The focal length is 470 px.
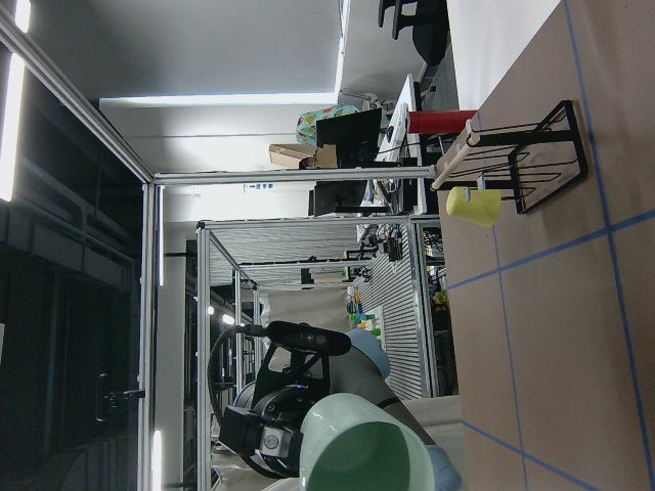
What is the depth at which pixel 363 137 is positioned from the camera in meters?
2.36

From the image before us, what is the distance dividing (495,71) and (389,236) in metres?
1.22

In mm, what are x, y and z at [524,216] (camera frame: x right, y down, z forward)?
(397, -55, 953)

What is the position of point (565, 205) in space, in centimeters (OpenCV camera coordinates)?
(40.5, -6.6, 80.3)

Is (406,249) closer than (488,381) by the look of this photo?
No

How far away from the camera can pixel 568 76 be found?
0.78 meters

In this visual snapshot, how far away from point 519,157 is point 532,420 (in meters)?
0.54

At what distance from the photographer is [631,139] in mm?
634

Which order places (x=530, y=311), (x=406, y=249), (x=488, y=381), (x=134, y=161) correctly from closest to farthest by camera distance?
(x=530, y=311) < (x=488, y=381) < (x=134, y=161) < (x=406, y=249)

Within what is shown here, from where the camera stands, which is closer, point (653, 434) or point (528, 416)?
point (653, 434)

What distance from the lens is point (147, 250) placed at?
1.41 metres

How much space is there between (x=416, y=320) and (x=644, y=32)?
1627mm

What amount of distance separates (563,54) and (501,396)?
74.6 centimetres

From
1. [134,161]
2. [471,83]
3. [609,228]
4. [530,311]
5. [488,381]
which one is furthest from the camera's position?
[471,83]

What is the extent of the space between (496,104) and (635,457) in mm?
731

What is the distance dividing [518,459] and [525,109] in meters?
0.74

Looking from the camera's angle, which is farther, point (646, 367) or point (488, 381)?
point (488, 381)

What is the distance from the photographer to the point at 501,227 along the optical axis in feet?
3.48

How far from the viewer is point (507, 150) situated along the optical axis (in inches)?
40.18

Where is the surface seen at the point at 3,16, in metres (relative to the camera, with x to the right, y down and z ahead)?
(-0.534, -0.374, 0.771)

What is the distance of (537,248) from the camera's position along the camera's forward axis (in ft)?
2.96

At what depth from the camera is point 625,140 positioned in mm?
648

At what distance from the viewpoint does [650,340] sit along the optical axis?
61.7cm
